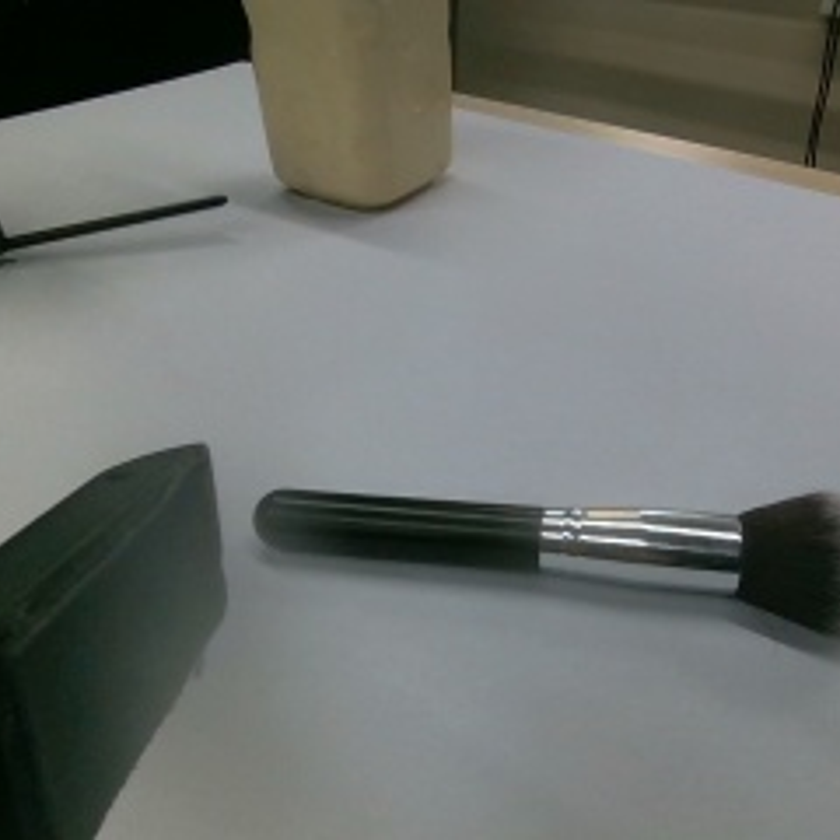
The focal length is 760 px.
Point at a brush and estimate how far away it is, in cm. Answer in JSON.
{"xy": [803, 551], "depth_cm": 18.4}
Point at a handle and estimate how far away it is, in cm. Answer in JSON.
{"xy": [323, 523], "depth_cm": 20.4}
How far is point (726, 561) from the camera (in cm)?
19.1
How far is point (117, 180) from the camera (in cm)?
43.6
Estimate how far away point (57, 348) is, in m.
0.29
